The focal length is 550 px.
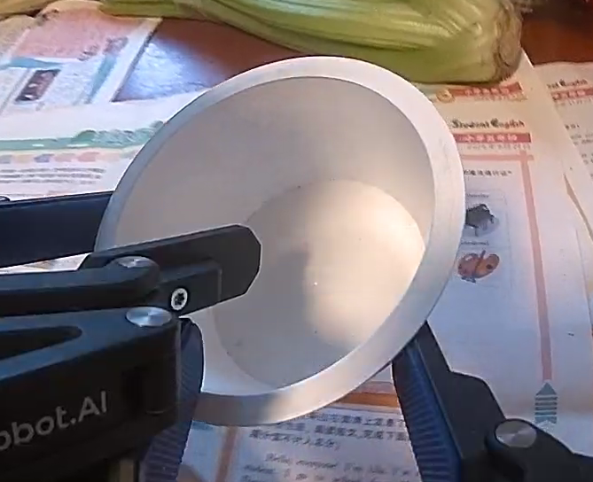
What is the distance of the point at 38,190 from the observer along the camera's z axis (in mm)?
330

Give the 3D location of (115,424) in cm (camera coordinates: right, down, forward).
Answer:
(-2.5, 2.6, 7.1)

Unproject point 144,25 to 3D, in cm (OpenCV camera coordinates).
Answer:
(-14.1, -19.6, 45.8)

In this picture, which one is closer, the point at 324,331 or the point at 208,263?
the point at 208,263

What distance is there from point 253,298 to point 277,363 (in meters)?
0.03

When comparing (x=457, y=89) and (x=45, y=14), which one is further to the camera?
(x=45, y=14)

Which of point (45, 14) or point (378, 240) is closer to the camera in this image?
point (378, 240)

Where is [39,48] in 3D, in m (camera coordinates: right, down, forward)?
(-0.253, -0.183, 0.464)

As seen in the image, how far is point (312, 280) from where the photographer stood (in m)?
0.16

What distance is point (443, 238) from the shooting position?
0.11 metres

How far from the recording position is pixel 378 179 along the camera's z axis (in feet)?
0.53

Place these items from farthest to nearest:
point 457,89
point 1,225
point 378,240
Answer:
point 457,89, point 378,240, point 1,225

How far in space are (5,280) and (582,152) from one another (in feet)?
0.94

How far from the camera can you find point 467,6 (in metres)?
0.28

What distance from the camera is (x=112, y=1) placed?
481 mm

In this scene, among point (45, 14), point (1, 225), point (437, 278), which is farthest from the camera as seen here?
point (45, 14)

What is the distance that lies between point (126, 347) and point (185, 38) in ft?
1.33

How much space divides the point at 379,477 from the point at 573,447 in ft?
0.25

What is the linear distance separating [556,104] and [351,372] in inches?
10.37

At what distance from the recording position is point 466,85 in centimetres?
31.9

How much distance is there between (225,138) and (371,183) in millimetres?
49

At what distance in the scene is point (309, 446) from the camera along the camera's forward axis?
20.1 cm

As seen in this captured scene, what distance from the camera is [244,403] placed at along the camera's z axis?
11.7cm
